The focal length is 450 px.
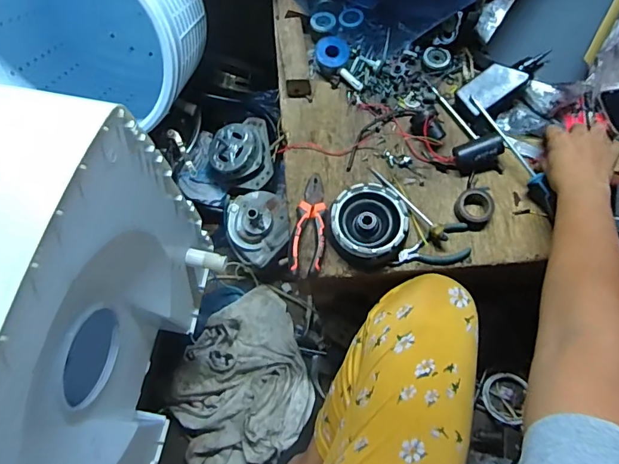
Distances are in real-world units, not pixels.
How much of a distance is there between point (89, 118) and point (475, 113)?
1.731ft

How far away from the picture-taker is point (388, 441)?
53.6 cm

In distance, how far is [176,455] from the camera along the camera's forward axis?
82.6 centimetres

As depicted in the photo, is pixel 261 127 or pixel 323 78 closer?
pixel 323 78

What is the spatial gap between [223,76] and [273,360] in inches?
24.52

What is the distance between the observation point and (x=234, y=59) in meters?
0.998

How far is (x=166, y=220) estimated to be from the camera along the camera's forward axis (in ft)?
1.743

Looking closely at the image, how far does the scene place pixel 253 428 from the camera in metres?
0.780

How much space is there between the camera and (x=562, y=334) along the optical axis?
15.26 inches

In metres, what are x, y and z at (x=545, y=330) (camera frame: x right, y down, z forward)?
(0.214, 0.089, 0.412)

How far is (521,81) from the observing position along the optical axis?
0.651 metres

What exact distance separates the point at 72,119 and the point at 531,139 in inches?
24.49

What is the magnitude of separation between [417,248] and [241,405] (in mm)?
437

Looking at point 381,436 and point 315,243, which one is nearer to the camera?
point 381,436

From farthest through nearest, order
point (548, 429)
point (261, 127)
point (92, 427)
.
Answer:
point (261, 127), point (92, 427), point (548, 429)

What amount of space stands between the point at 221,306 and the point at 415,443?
49.0 centimetres

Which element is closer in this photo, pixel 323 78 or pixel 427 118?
pixel 427 118

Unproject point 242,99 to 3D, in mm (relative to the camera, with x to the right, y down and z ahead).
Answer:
(-155, -305, 1043)

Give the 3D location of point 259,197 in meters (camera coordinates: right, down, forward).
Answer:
(-0.098, -0.069, 0.902)

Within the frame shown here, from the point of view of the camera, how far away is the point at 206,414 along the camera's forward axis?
0.809 metres

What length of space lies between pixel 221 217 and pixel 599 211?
28.05 inches

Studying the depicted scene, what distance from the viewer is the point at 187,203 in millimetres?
568

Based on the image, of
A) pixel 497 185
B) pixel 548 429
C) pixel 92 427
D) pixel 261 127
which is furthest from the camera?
pixel 261 127
